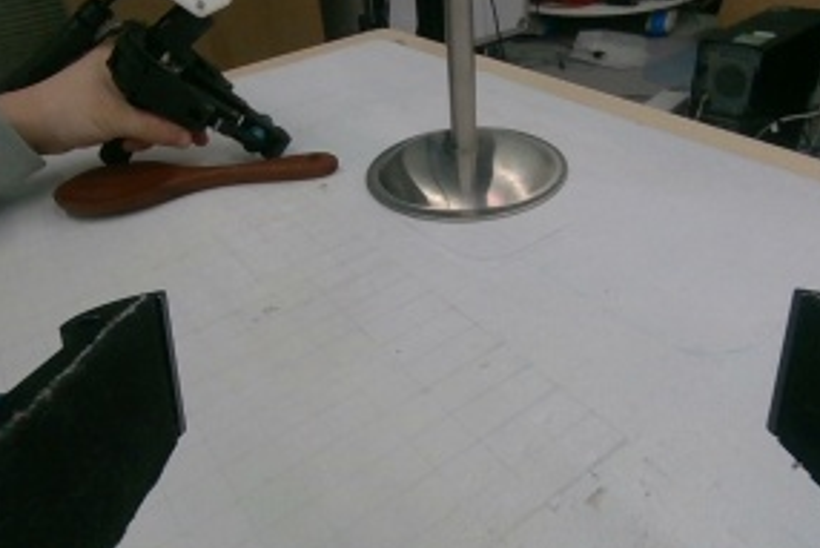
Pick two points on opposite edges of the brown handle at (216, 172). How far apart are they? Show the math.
Actual size ~ 20.3 cm
Opposite edges: (55, 199), (327, 154)
Size in pixels = sqrt((327 - 55)**2 + (199 - 154)**2) = 276 px
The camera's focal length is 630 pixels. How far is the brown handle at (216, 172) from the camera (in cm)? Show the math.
Distance = focal length * actual size / size in pixels = 630 * 20.3 / 276 = 46.3 cm
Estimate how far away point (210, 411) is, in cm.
29.1
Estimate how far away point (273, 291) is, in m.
0.363
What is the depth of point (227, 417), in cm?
28.7
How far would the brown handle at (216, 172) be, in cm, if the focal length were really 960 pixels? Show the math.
Distance = focal length * actual size / size in pixels = 960 * 20.3 / 276 = 70.6 cm
